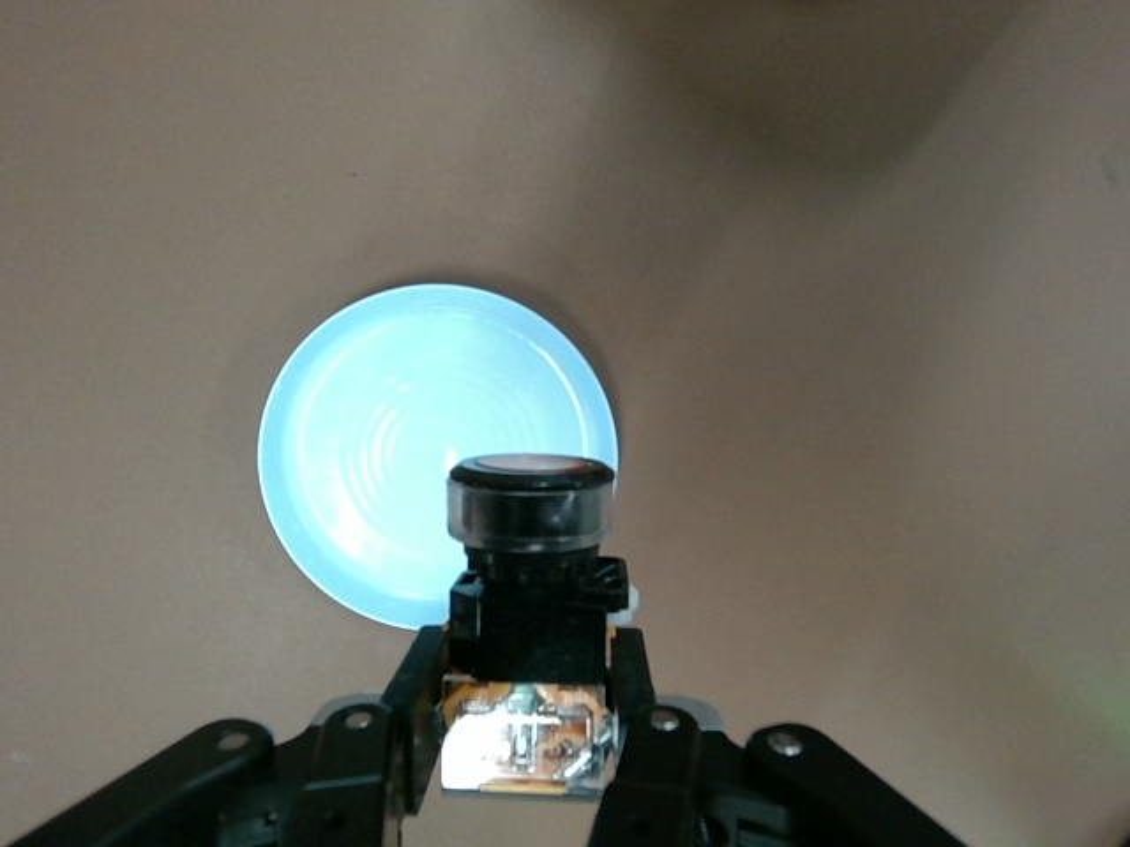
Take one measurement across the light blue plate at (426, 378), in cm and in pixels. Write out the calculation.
Physical span ≈ 18.1 cm
Edges: (291, 554), (548, 323)
Span in pixels = √((548 - 291)² + (554 - 323)²) = 346 px
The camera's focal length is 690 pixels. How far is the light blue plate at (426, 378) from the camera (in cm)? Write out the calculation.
Depth = focal length · physical span / span in pixels = 690 · 18.1 / 346 = 36.1 cm
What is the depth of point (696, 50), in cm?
35.2
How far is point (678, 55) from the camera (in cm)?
35.2
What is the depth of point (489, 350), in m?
0.359
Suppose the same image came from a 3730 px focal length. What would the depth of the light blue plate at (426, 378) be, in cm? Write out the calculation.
Depth = focal length · physical span / span in pixels = 3730 · 18.1 / 346 = 195.1 cm
